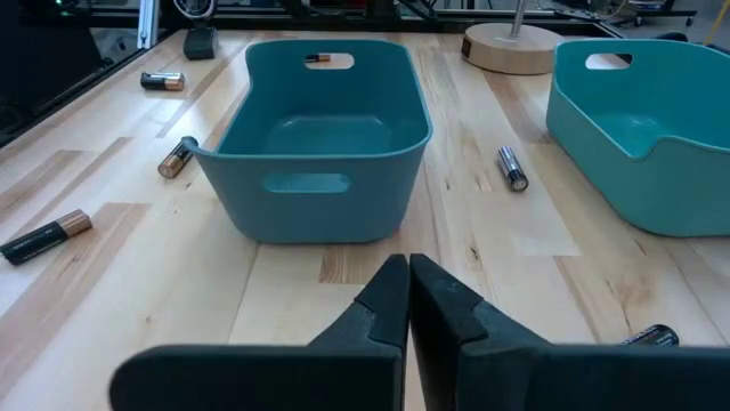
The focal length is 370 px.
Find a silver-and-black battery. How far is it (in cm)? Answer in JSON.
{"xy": [518, 183], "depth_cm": 29.9}
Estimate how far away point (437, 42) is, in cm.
61.0
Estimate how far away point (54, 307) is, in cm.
21.5
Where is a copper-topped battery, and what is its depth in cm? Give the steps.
Location: (155, 80)
Endpoints: (140, 80), (184, 82)
Apparent size = sqrt((184 - 140)^2 + (82 - 80)^2) = 44 px
True size: about 5.3 cm
Depth = focal length * true size / apparent size = 370 * 5.3 / 44 = 44.6 cm
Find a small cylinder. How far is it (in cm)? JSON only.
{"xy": [59, 230], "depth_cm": 24.8}
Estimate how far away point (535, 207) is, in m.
0.290
